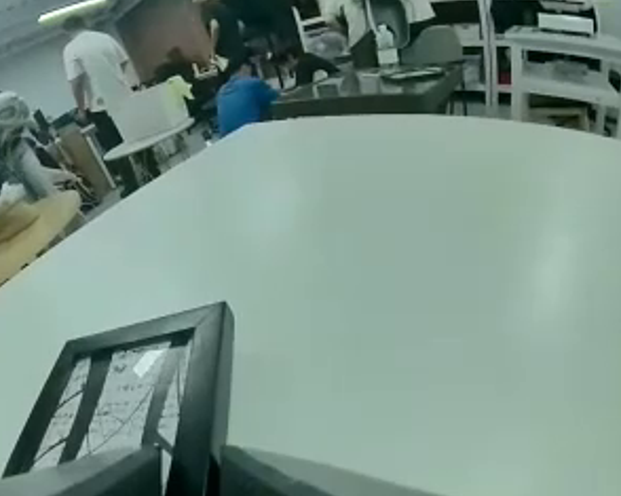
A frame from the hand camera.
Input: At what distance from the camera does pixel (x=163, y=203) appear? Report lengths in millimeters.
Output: 348mm.
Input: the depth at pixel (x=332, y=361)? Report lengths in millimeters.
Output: 157mm.
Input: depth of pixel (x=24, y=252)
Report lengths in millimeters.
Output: 456mm.
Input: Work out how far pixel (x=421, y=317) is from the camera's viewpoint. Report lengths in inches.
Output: 6.9in.
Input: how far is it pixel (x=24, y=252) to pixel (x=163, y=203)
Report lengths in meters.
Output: 0.397m.
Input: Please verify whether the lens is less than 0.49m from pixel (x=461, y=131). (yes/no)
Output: Yes.
